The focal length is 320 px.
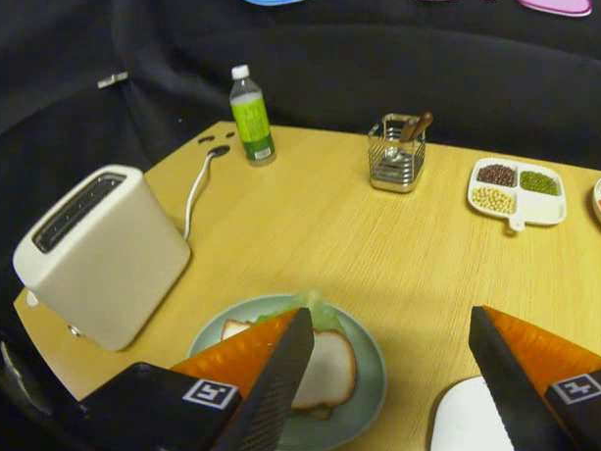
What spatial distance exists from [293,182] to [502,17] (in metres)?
0.528

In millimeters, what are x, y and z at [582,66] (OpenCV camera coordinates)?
(502, -339, 349)

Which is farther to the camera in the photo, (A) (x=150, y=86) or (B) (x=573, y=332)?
(A) (x=150, y=86)

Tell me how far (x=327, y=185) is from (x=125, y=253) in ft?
1.164

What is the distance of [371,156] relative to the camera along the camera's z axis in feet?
1.640

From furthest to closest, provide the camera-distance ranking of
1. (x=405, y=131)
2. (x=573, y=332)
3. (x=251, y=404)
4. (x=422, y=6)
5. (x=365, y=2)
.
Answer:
1. (x=365, y=2)
2. (x=422, y=6)
3. (x=405, y=131)
4. (x=573, y=332)
5. (x=251, y=404)

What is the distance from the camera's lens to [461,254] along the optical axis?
0.375 m

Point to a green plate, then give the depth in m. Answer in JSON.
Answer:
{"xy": [366, 398], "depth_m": 0.250}

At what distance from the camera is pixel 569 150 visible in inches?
19.15

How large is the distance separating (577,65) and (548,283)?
1.581ft

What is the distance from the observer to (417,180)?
0.496 meters

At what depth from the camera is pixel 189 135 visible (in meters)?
1.026

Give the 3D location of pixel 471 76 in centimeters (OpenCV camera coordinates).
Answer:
(31.3, -33.0, 49.2)

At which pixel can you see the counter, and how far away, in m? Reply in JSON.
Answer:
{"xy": [395, 256], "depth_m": 0.402}

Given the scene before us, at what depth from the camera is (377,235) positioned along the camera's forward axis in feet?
1.429

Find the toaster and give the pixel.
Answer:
(101, 251)

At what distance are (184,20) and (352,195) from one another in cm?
75.5

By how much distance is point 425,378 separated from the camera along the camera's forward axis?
266mm

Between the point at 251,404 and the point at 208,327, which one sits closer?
the point at 251,404

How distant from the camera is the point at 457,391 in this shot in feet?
0.787
